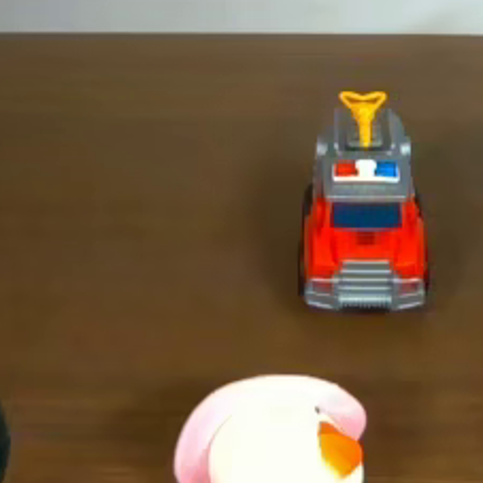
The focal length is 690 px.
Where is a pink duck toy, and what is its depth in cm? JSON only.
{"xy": [273, 464], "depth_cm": 22.8}
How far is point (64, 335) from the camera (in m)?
0.332
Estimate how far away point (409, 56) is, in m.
0.586
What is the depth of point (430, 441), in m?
0.283
